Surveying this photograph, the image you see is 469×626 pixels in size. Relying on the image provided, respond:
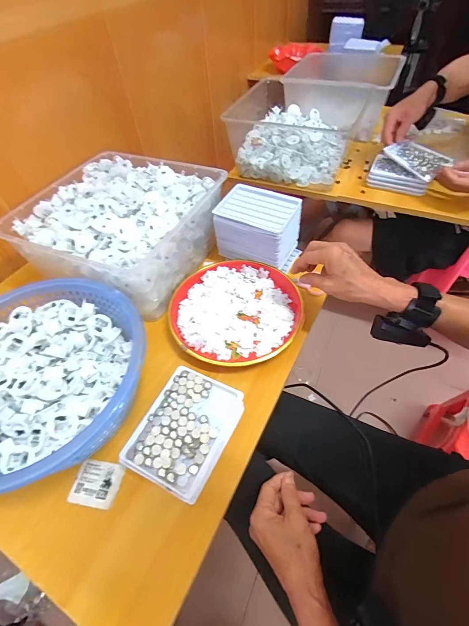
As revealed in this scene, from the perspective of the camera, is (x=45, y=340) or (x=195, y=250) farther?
(x=195, y=250)

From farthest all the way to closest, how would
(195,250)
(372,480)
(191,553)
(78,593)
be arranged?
(195,250), (372,480), (191,553), (78,593)

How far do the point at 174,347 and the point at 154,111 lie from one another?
1222mm

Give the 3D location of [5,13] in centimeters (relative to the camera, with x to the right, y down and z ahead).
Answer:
(-45.6, -59.6, 60.9)

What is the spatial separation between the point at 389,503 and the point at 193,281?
444mm

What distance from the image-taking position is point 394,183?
72.1cm

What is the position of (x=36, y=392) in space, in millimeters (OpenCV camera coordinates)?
(-254, 102, 393)

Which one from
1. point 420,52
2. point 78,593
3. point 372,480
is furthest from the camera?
point 420,52

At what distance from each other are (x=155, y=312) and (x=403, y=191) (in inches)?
24.99

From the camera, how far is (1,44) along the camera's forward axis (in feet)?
2.15

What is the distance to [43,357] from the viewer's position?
419mm

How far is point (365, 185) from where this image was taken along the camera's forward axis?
74.4 centimetres

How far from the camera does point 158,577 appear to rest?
0.33m

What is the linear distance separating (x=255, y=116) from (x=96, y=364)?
2.729 ft

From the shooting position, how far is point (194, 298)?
0.54 meters

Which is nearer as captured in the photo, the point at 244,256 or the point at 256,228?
the point at 256,228

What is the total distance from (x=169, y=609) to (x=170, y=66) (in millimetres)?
1458

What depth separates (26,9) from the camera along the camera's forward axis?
60.9 centimetres

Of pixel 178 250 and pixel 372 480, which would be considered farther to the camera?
pixel 178 250

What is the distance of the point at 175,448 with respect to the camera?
13.61 inches

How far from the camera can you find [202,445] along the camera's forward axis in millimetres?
346

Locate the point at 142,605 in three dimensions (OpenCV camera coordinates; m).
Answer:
(-0.094, 0.298, 0.312)

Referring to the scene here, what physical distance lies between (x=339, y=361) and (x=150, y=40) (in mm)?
1259
